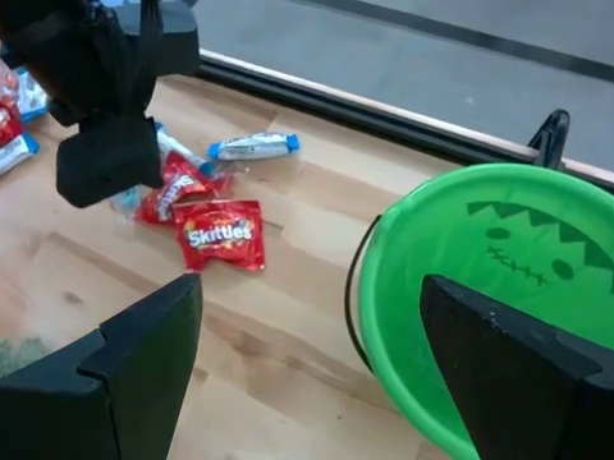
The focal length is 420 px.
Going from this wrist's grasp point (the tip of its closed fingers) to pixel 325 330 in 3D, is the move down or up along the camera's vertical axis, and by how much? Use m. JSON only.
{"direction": "down", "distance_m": 0.067}

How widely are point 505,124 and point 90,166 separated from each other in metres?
1.430

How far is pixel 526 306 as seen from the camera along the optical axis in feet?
1.082

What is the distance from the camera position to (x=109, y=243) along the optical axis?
40.3 centimetres

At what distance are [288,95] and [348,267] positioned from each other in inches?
7.67

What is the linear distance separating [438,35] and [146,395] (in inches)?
69.79

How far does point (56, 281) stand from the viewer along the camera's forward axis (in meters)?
0.391

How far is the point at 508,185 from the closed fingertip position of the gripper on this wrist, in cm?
19.5

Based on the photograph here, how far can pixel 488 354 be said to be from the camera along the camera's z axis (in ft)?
0.265

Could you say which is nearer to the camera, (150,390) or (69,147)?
(150,390)

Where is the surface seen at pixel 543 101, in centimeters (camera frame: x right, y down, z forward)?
(78.6, -43.0, 142.8)

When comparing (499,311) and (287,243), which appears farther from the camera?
(287,243)

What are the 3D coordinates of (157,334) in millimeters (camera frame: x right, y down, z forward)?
(-28, 19, 76)

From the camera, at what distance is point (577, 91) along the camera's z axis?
143.6 cm

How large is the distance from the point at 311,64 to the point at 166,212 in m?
1.343

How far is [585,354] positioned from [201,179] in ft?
1.204

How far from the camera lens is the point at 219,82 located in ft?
1.537

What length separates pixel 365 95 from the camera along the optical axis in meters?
1.485

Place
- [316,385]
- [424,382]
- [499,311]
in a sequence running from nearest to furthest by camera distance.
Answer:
[499,311] → [424,382] → [316,385]

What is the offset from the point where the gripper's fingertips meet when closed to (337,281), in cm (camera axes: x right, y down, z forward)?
(2.2, 2.8, 26.0)

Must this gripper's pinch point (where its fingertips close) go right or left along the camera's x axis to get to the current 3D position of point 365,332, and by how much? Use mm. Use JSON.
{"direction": "right", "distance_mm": 26}

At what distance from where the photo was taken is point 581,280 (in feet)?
0.910

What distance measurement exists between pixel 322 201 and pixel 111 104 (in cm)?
20.8

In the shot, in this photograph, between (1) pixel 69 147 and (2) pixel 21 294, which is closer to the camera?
(1) pixel 69 147

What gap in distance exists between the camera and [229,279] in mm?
378

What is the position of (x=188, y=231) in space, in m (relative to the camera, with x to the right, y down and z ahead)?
(-0.108, 0.002, 0.376)

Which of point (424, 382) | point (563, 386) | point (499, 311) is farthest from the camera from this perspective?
point (424, 382)
